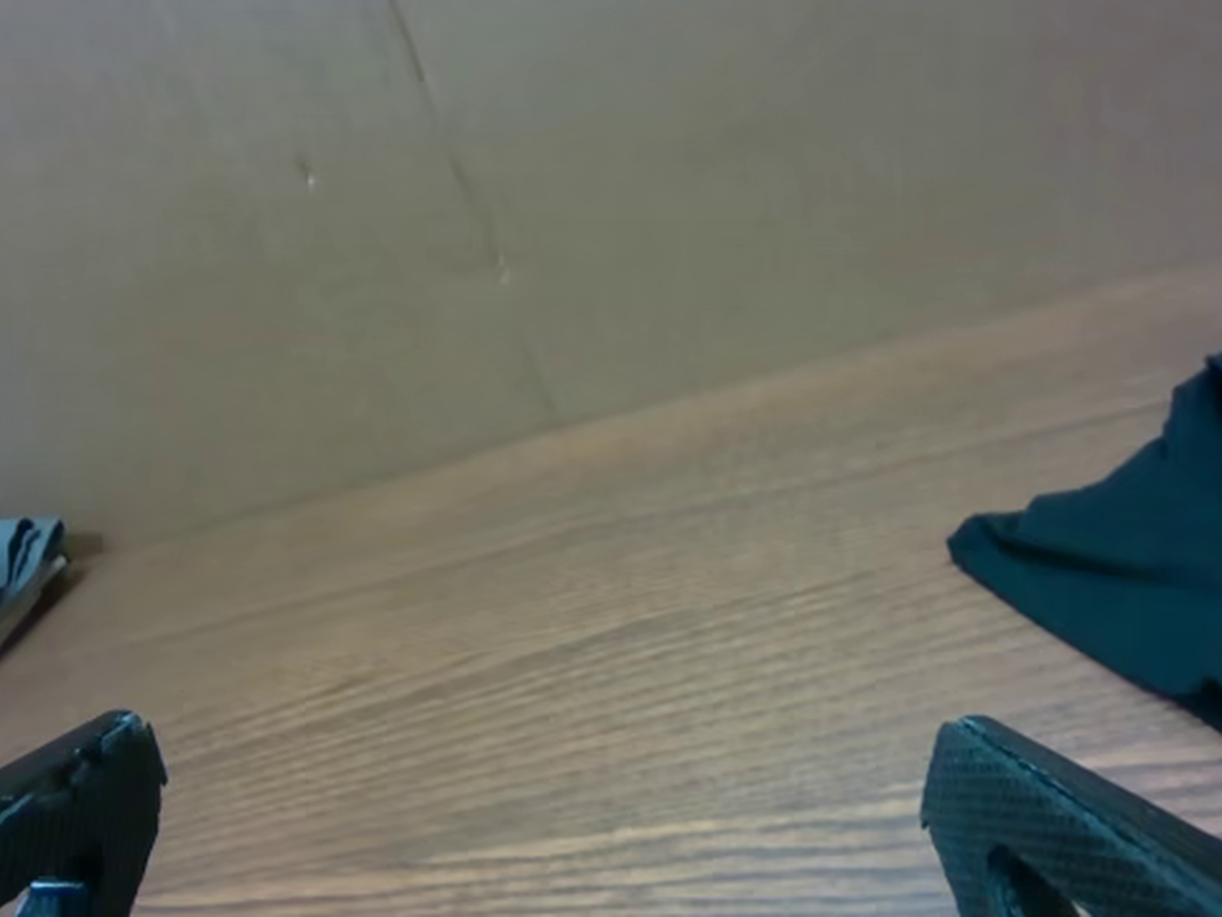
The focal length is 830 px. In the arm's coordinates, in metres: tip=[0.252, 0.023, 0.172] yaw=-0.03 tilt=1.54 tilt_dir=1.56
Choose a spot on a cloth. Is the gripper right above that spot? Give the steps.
Cloth: at (1187, 564)
Where the gripper would land: below the picture
Error right in the picture ≈ 0.197 m
Error up in the picture ≈ 0.194 m
Picture right, in the arm's axes = (cos(yaw), sin(yaw)) = (cos(-0.03), sin(-0.03)) = (1.000, -0.030)
Picture up, in the arm's axes = (-sin(yaw), cos(yaw)) = (0.030, 1.000)
Move = error right × picture right + error up × picture up = 0.197 × (1.000, -0.030) + 0.194 × (0.030, 1.000) = (0.203, 0.188) m
Goal = tip + move = (0.252, 0.023) + (0.203, 0.188) = (0.455, 0.211) m
Distance to move = √(0.203² + 0.188²) = 0.277 m
Lined up (within 0.02 m)? 0.277 ≥ 0.02, so no
